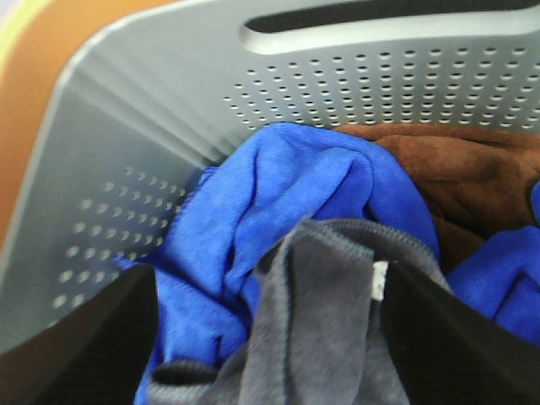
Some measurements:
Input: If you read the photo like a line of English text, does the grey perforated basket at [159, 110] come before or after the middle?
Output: before
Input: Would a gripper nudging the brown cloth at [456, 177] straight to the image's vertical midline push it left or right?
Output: left
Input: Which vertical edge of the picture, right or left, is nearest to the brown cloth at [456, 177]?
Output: right
